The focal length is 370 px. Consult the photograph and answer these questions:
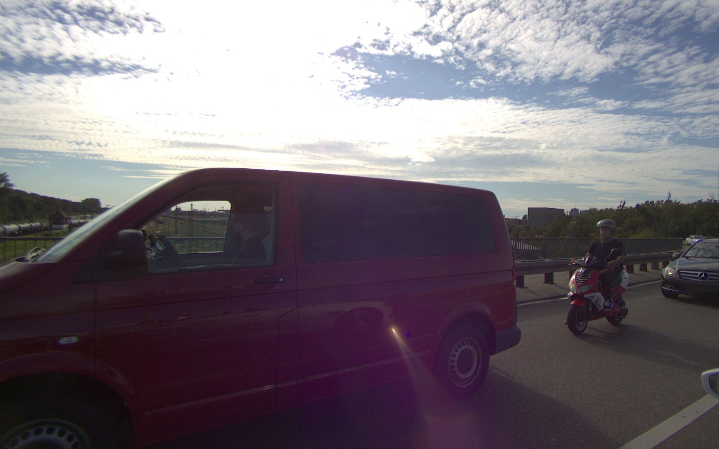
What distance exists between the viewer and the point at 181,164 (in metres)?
2.28

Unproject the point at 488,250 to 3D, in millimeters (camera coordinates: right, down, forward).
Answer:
(1210, 209, 3532)

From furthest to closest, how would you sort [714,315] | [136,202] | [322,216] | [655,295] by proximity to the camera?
[655,295] → [714,315] → [322,216] → [136,202]

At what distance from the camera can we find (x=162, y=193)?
219cm

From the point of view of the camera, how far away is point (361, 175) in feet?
9.84

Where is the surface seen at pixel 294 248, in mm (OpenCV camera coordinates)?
(-468, 144, 2566)

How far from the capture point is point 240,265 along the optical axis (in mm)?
2328

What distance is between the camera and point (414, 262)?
3041mm

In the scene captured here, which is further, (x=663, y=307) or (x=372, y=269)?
(x=663, y=307)

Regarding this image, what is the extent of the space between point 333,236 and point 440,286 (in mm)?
1734

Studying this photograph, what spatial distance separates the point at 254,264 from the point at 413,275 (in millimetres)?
1267

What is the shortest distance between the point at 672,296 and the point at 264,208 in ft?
32.8

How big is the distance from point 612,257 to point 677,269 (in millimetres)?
4363

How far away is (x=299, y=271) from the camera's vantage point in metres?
2.53

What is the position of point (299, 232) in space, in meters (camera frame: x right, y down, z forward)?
(-0.42, 0.03, 2.51)

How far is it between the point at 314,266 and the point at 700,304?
9.37 meters

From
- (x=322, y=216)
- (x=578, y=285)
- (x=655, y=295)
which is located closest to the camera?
(x=322, y=216)

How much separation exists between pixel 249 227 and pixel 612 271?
5871 mm

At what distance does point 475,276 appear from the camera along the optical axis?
11.5 ft

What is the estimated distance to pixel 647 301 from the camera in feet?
26.2

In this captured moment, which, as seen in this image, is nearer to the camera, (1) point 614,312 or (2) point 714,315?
(1) point 614,312

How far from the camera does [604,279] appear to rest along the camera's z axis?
5.68 m
